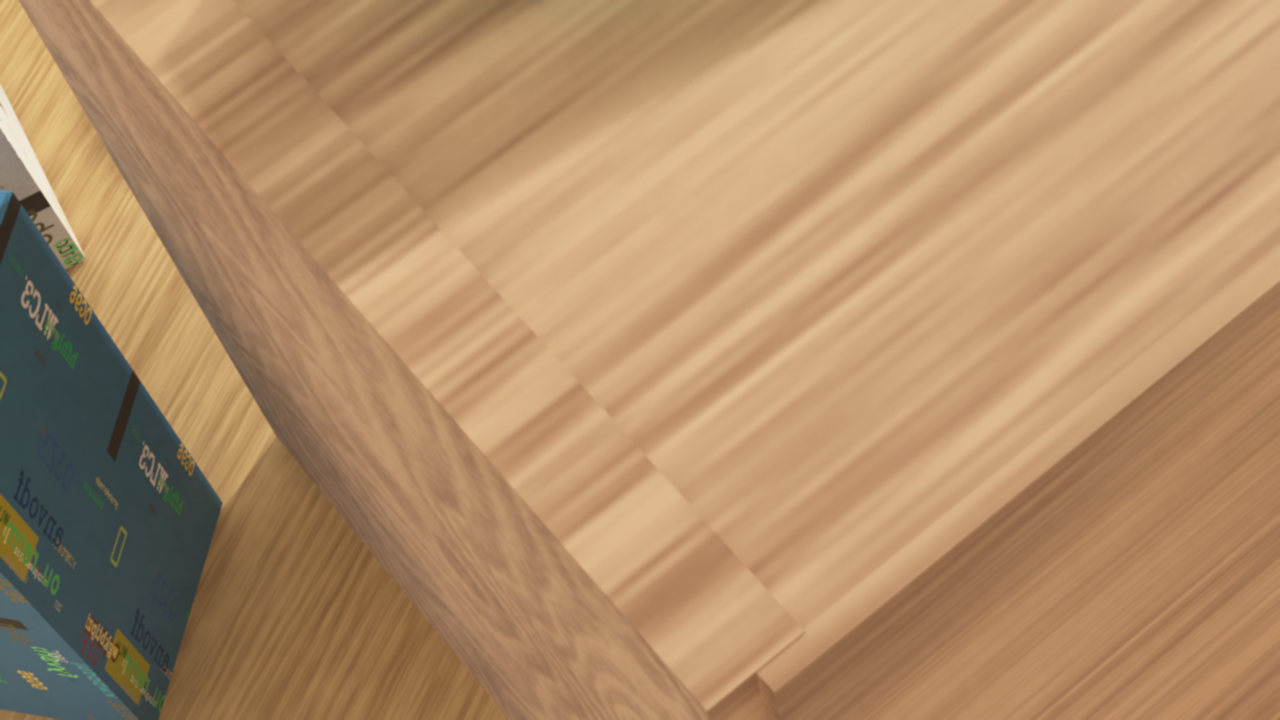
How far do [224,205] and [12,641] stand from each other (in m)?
0.189

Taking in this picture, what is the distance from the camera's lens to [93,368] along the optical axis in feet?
1.736

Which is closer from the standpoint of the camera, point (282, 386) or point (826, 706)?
point (826, 706)

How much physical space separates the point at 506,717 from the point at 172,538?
0.291 feet

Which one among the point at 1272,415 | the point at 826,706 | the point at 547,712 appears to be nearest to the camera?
the point at 826,706

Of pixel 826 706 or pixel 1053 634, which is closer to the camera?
pixel 826 706

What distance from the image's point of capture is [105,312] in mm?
646

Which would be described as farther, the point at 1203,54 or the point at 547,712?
the point at 547,712

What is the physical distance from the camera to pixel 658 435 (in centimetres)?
32.3

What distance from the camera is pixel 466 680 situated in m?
0.590

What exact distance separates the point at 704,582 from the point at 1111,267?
0.223 ft

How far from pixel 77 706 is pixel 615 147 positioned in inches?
11.49

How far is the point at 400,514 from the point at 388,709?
4.86 inches

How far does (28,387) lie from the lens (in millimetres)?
499

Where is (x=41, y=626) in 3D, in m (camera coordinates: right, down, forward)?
(-0.126, 0.056, 0.527)

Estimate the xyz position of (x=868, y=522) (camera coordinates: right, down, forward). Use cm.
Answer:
(2.9, 2.0, 31.5)

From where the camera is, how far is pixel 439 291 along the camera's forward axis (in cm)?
33.6

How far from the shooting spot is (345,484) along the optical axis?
1.776 feet

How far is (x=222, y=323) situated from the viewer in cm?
53.8

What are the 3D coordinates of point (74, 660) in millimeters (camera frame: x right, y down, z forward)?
(-123, 66, 546)

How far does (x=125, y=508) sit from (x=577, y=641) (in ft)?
0.700

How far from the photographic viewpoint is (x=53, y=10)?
41.5cm

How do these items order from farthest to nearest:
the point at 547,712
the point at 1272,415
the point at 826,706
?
1. the point at 547,712
2. the point at 1272,415
3. the point at 826,706
